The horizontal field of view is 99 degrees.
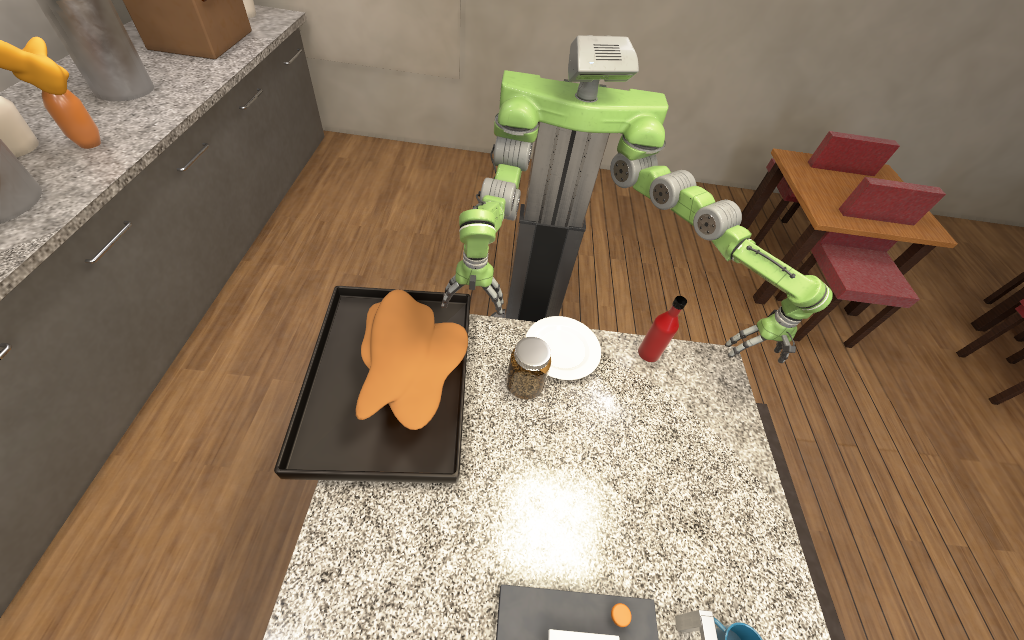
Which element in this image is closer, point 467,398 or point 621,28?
point 467,398

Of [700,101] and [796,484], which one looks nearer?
[796,484]

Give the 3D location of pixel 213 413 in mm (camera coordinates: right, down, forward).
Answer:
(-1487, 466, 2181)

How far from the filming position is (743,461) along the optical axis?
1293 millimetres

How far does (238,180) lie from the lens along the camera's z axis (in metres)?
2.699

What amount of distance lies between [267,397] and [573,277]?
2.000 metres

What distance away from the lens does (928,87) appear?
3.288 meters

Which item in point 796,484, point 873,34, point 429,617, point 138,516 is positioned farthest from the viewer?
point 873,34

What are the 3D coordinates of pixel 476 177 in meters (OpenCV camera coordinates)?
(-0.300, -1.203, 3.695)

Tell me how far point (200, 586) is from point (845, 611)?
2722 mm

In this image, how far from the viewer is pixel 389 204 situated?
334.8 cm

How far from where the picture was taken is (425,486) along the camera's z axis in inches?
45.29

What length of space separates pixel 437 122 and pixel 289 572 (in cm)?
358.3

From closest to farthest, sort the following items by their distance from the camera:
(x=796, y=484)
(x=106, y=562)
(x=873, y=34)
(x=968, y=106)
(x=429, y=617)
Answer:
(x=429, y=617) < (x=106, y=562) < (x=796, y=484) < (x=873, y=34) < (x=968, y=106)

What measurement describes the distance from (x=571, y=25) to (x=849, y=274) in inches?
97.74

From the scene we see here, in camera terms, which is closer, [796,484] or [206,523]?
[206,523]

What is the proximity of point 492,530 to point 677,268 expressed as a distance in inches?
104.52

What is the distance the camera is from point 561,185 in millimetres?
1664

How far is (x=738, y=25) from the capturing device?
307.1 centimetres

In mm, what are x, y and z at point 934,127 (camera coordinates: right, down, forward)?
(3385, -1542, 3508)

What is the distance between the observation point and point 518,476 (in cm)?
119.3

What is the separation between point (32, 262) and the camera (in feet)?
5.005

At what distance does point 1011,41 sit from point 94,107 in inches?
221.44
